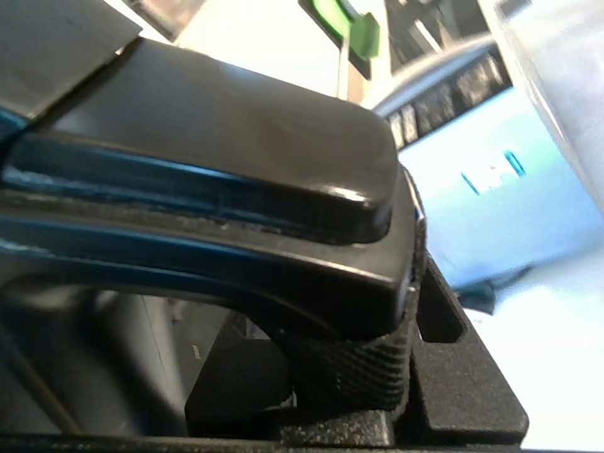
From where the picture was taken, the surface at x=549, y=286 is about 671mm away.
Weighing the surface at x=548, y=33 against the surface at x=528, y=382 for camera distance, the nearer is the surface at x=528, y=382.
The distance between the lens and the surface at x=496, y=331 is 702mm.
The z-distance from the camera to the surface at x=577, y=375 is 587mm.
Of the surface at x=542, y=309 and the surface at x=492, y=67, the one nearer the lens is the surface at x=492, y=67.
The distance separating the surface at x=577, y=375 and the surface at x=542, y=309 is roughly 113mm.
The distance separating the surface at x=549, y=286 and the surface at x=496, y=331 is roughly 115mm.
